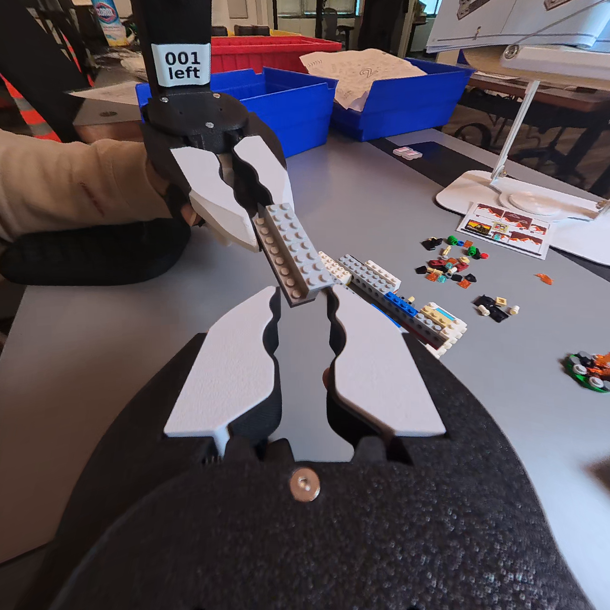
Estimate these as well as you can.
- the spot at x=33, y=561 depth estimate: 4.9 in.
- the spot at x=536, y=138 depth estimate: 99.6 in.
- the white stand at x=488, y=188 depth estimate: 15.8 in.
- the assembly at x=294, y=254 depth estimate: 5.7 in.
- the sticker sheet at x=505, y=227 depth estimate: 13.0 in.
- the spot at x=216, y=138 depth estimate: 7.6 in.
